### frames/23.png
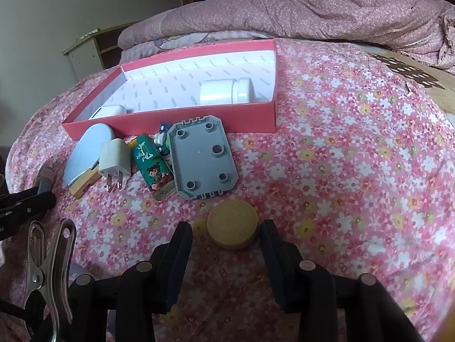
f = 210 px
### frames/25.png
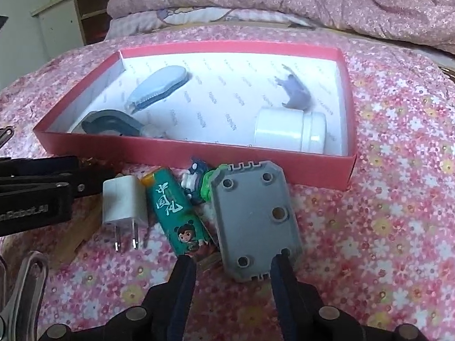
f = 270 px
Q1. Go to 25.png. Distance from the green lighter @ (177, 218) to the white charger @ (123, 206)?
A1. Around 3.4cm.

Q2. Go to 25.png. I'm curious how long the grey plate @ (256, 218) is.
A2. Around 6.6cm.

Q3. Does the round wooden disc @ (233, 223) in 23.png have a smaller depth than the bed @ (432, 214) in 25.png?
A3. Yes.

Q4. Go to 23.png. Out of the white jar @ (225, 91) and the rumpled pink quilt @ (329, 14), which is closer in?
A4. The white jar.

